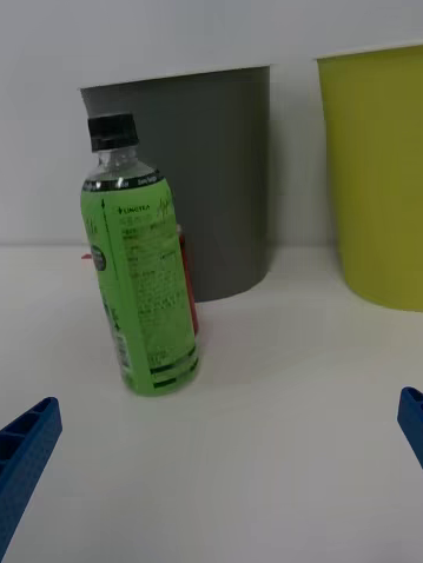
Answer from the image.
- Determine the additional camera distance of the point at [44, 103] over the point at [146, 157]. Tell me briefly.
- 217 mm farther.
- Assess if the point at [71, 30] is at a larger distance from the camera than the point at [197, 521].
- Yes.
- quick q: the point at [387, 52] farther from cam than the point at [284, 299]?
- No.
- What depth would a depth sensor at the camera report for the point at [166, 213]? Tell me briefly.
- Roughly 317 mm from the viewpoint.
